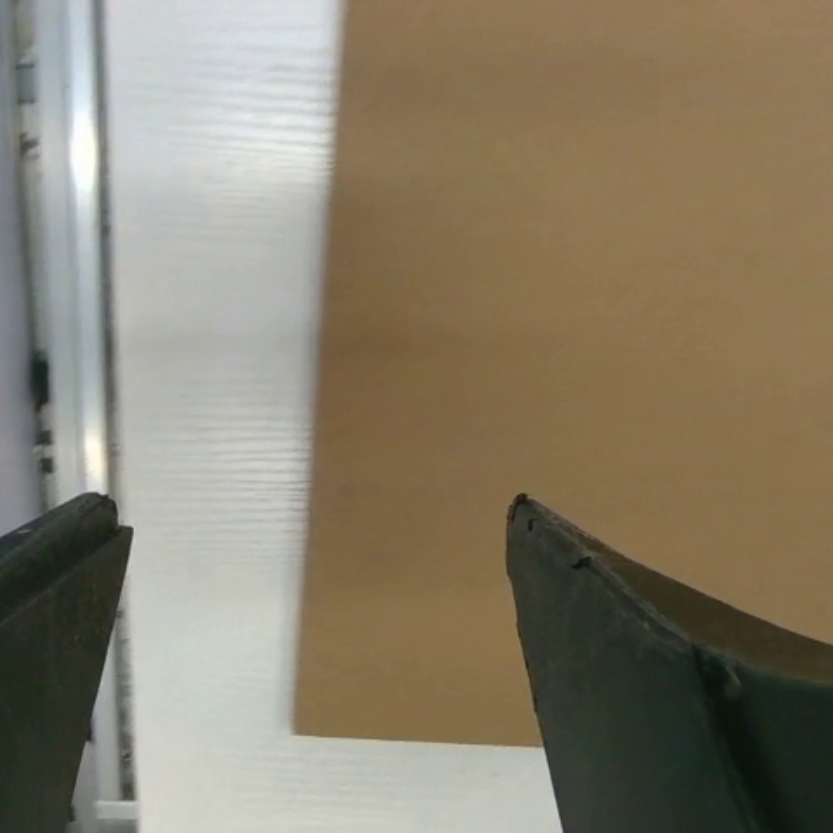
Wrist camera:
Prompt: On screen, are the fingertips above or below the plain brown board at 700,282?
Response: below

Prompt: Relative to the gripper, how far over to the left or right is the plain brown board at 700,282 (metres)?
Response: right by 0.124 m

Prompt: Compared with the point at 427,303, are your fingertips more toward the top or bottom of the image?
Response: bottom

